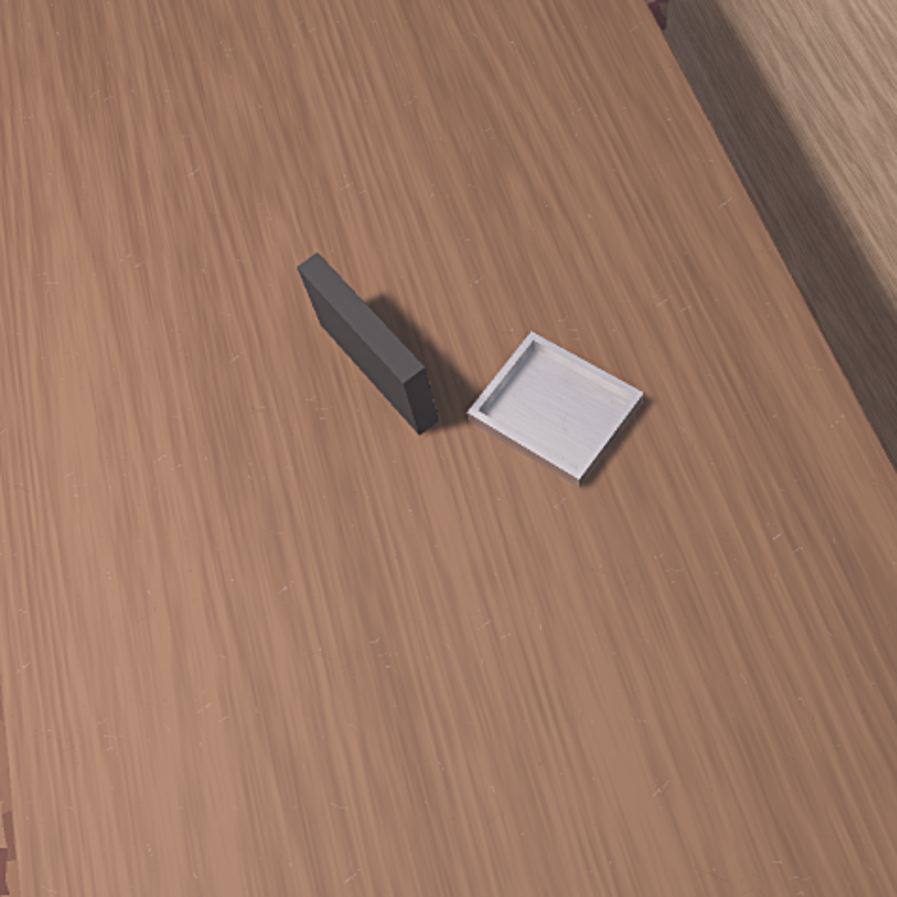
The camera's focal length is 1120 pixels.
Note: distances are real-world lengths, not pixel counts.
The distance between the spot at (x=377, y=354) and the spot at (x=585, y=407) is 0.169 m.
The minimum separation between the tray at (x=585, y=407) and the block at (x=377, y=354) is 0.024 m.
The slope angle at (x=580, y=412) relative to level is 0 deg.
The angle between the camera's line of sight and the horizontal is 63 deg.
